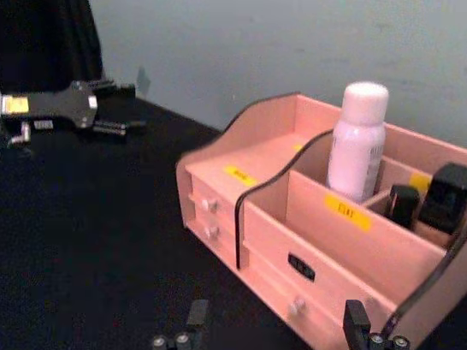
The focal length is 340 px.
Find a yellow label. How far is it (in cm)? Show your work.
Pixel: (334, 204)
Endpoints: (325, 197), (370, 226)
Size in the image = √((370 − 325)² + (226 − 197)²) = 54 px
True size ≈ 4.8 cm
Distance from the camera = focal length × true size ÷ size in the image = 340 × 4.8 ÷ 54 = 30.2 cm
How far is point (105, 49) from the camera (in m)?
0.921
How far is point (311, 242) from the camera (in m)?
0.334
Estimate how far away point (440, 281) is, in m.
0.226
